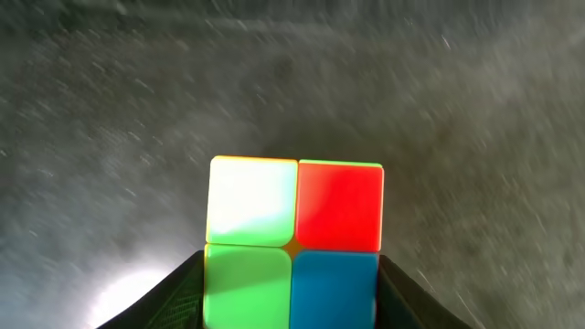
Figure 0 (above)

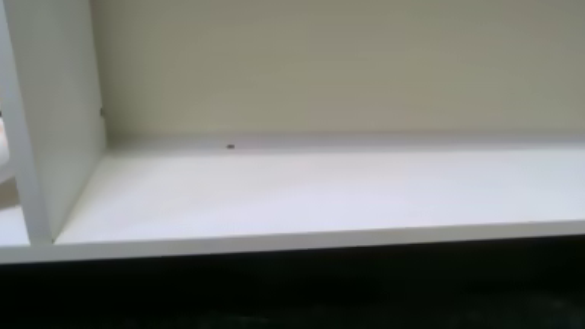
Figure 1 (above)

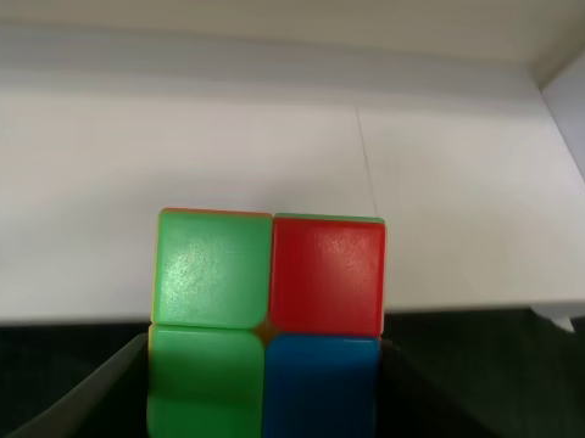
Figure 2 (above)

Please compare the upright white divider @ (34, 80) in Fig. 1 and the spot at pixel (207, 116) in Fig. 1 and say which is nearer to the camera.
upright white divider @ (34, 80) in Fig. 1
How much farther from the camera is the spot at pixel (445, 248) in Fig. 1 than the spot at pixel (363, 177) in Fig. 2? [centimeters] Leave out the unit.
20
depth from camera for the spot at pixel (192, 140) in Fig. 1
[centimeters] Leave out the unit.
48
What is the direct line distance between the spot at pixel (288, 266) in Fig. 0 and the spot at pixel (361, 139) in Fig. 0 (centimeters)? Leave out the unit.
11
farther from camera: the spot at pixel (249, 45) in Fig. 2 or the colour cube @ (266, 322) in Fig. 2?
spot at pixel (249, 45) in Fig. 2
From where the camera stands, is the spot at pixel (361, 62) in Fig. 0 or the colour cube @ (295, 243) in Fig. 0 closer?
colour cube @ (295, 243) in Fig. 0
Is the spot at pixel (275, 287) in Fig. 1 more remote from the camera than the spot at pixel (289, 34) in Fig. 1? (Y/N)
N
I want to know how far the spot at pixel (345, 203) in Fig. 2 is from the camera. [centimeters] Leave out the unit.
25
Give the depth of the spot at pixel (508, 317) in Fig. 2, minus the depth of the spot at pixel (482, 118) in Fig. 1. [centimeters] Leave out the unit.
-18
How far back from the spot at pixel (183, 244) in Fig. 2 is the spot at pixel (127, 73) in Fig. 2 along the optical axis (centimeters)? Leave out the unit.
17
